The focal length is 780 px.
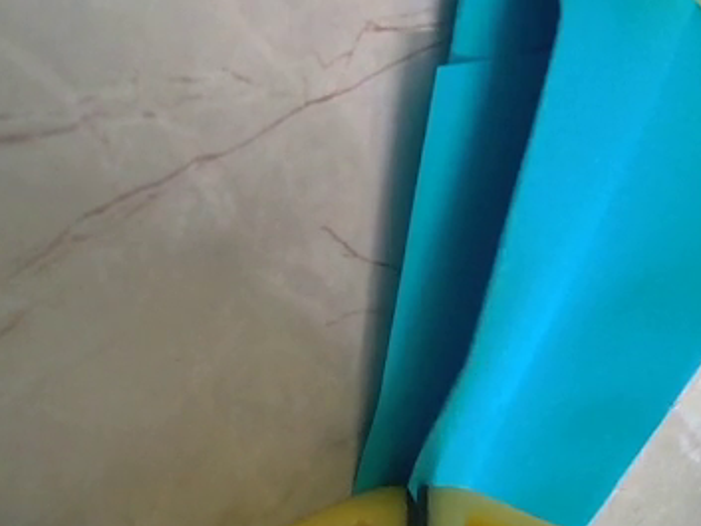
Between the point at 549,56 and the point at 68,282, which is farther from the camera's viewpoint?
the point at 549,56

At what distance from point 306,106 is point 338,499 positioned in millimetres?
46

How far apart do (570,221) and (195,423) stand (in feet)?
0.16

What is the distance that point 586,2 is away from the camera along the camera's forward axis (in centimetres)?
7.2

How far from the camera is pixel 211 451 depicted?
2.69 inches

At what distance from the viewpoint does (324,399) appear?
0.252ft

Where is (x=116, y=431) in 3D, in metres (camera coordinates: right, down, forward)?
(-0.017, 0.013, 0.060)

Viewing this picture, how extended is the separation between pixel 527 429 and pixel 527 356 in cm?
1.2

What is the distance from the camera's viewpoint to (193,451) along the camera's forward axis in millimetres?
67

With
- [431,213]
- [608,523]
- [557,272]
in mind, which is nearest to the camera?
[431,213]

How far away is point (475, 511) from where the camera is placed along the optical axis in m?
0.08

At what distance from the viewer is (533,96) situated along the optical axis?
76 millimetres

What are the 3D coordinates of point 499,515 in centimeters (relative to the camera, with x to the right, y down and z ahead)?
(1.6, 2.6, 8.1)

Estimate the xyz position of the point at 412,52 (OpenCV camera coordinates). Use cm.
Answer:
(0.5, -1.8, 6.6)

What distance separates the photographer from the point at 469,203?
3.02 inches

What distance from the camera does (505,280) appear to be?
8.5 centimetres

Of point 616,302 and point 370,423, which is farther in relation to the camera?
point 616,302

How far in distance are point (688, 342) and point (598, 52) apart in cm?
5.6

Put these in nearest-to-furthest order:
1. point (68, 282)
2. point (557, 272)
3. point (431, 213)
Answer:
point (68, 282) < point (431, 213) < point (557, 272)

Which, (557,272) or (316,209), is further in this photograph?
(557,272)

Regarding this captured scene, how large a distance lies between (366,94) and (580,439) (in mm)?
70

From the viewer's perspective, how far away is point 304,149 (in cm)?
6.2
